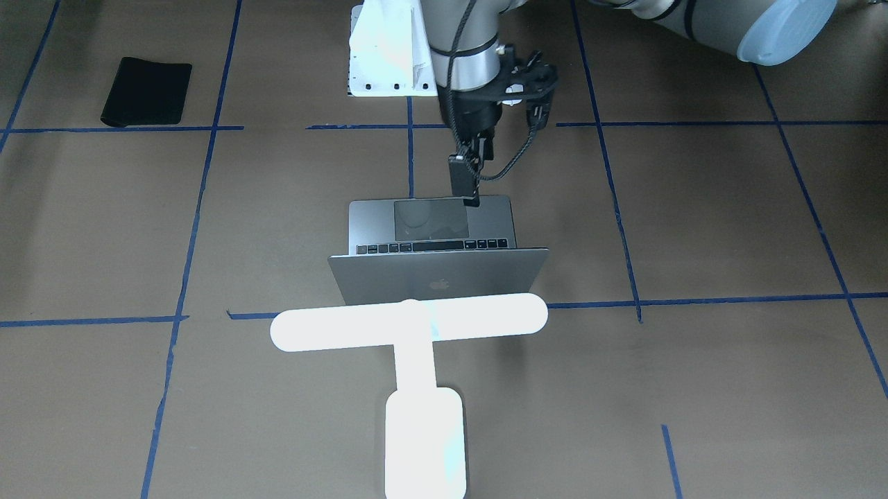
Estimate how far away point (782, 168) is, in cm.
99.9
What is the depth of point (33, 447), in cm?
72.3
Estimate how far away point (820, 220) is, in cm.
95.4
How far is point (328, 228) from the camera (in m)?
0.893
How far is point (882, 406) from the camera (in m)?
0.802
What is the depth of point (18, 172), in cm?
91.5
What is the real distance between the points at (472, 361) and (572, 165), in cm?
45.1
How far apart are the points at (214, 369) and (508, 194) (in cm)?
60.6
